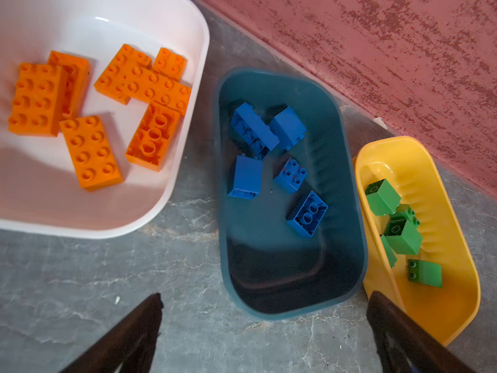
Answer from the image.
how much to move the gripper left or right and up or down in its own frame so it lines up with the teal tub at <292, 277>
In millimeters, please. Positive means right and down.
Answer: 36, 125
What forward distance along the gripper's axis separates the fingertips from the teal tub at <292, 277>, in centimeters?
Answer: 12.4
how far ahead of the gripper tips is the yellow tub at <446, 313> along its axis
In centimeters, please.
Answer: 11.9
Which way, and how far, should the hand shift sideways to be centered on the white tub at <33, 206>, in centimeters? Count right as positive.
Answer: -20.7
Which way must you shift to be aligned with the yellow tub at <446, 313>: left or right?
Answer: right
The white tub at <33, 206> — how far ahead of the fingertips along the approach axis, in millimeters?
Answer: 102
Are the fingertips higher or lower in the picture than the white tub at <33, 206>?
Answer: lower
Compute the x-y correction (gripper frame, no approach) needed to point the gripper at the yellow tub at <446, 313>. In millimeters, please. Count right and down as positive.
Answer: 253, 189
